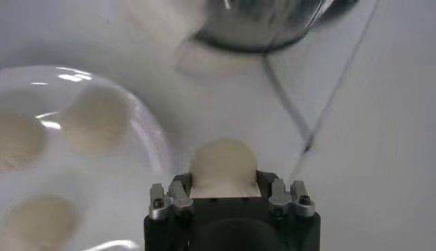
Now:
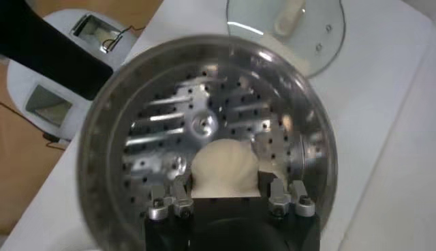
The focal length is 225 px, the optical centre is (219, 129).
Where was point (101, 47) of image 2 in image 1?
out of view
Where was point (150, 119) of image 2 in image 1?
out of view
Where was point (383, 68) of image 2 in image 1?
out of view
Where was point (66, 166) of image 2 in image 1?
out of view
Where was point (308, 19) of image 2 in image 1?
out of view
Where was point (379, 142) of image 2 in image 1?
[360, 28]
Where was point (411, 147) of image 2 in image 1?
[382, 39]
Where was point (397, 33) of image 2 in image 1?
out of view
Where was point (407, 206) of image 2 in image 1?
[373, 89]
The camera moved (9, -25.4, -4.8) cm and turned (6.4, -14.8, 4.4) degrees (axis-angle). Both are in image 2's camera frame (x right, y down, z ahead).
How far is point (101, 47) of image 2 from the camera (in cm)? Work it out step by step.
In image 1: out of view, so can't triangulate
Depth by eye ≈ 104.4 cm
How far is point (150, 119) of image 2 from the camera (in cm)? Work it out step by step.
In image 1: out of view, so can't triangulate
Depth by eye ≈ 32.6 cm
